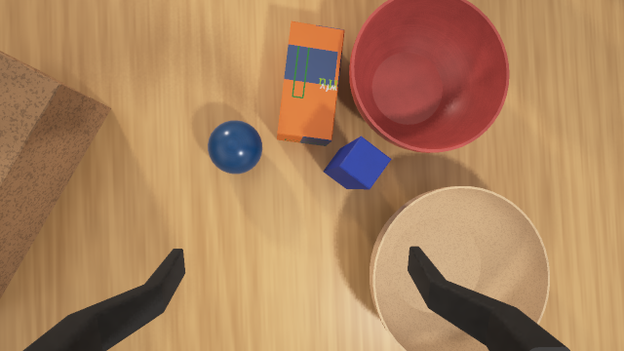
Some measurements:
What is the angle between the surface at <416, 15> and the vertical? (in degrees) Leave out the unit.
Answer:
26
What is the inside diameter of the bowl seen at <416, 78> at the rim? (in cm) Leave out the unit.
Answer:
12.0
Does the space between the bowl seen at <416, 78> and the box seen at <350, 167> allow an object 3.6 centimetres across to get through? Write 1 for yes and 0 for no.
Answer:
0
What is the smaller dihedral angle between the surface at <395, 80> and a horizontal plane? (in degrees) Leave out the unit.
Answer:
0
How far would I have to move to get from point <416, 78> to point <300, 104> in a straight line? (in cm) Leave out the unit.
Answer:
11.7
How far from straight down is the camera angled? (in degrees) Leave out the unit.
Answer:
6
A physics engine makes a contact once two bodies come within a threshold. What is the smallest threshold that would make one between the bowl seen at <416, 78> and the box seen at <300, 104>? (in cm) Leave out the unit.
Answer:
0.7
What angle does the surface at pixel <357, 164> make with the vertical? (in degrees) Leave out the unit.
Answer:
90
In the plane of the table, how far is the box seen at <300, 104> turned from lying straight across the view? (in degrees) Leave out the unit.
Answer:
83
